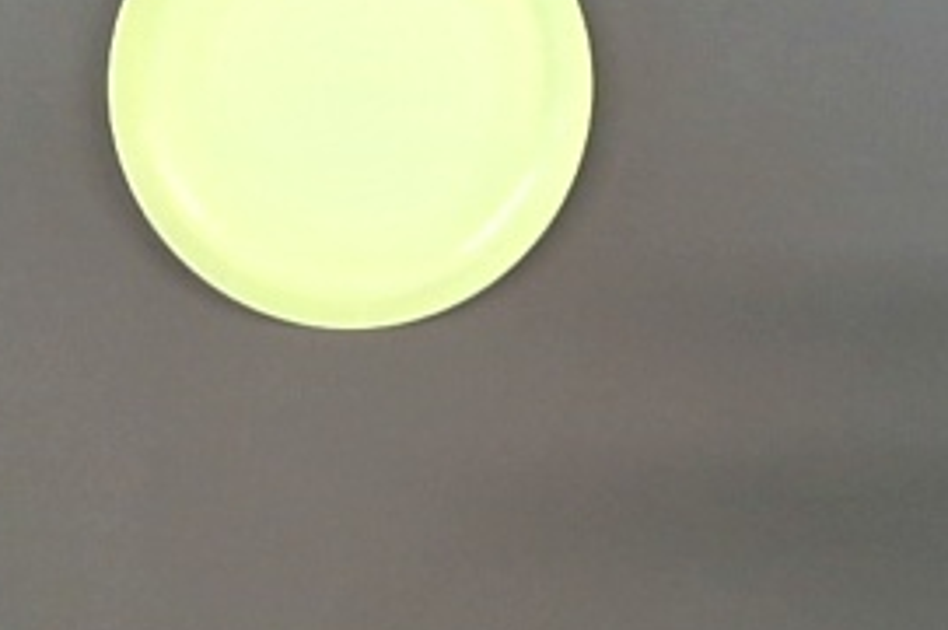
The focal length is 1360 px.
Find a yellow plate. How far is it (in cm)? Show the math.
Pixel: (351, 78)
Endpoints: (110, 85), (589, 85)
Size in pixels = 589 - 110 = 479 px
Real size ≈ 18.5 cm
Depth = focal length · real size / size in pixels = 1360 · 18.5 / 479 = 52.5 cm
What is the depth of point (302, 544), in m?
0.58
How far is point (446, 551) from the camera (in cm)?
57.6
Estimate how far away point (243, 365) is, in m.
0.56
